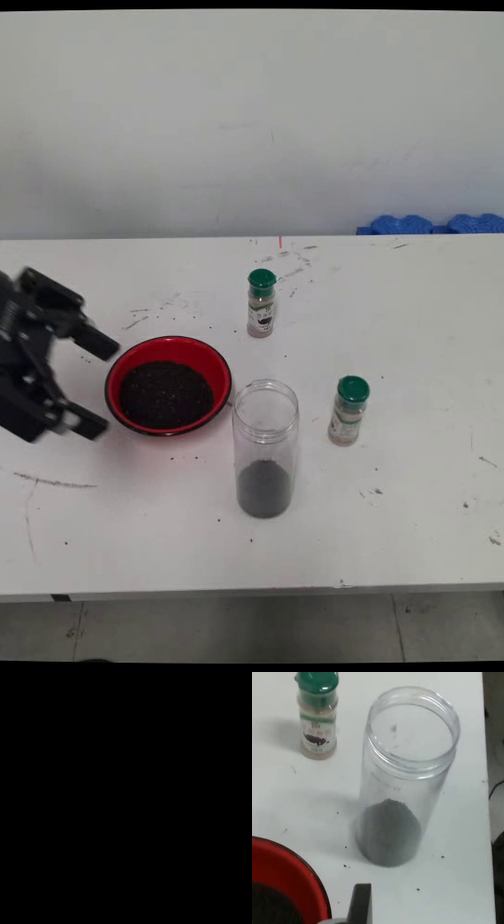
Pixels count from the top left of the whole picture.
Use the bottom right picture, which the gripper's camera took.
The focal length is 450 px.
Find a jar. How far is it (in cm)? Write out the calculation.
Location: (408, 778)
Opposite edges: (361, 767), (441, 786)
Size in pixels = √((441 − 361)² + (786 − 767)²) = 82 px
Physical size ≈ 6.0 cm
Distance from the camera = focal length × physical size / size in pixels = 450 × 6.0 / 82 = 32.9 cm
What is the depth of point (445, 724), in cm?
31.0
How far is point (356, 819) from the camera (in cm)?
46.1
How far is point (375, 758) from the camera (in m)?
0.30
